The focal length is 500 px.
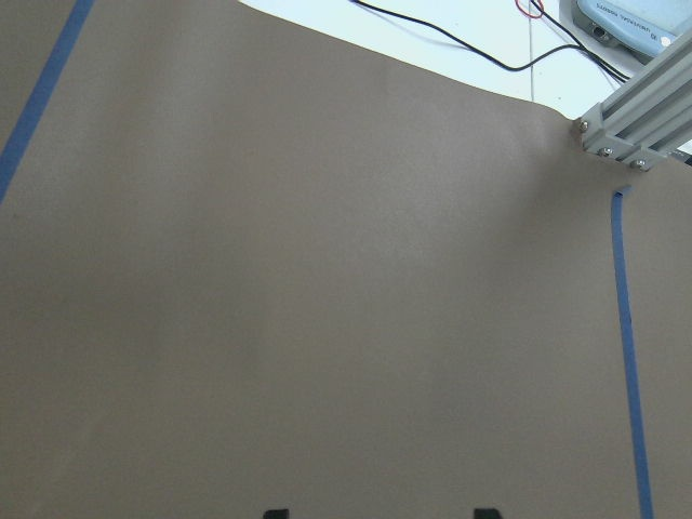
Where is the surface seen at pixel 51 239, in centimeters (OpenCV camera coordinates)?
(-15.2, -1.2, 25.9)

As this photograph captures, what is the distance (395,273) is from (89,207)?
7.01 inches

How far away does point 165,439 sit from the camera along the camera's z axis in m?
0.24

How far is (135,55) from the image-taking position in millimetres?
313

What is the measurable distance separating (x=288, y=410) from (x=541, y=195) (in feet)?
0.80

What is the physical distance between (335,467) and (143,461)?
0.09m

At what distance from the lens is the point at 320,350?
28.1 cm

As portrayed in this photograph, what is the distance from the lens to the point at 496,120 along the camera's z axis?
0.39 meters

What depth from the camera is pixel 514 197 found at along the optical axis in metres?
0.36

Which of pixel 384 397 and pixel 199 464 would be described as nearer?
pixel 199 464

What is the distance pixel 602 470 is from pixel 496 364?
0.09 metres

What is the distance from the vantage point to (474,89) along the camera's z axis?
15.49 inches

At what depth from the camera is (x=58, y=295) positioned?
0.25m

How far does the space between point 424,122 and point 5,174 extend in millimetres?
263

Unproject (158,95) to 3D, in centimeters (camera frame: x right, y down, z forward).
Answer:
(-11.5, -10.2, 30.8)

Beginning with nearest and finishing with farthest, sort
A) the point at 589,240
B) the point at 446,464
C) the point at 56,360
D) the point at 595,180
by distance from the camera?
the point at 56,360 < the point at 446,464 < the point at 589,240 < the point at 595,180

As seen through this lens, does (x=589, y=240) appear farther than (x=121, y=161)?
Yes

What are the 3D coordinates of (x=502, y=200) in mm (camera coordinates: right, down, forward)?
(112, -44, 361)

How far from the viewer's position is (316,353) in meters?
0.28

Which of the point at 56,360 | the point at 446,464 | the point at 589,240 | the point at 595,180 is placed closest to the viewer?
the point at 56,360

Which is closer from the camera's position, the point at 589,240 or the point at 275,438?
the point at 275,438

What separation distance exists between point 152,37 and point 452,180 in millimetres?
219

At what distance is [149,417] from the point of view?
0.799 ft
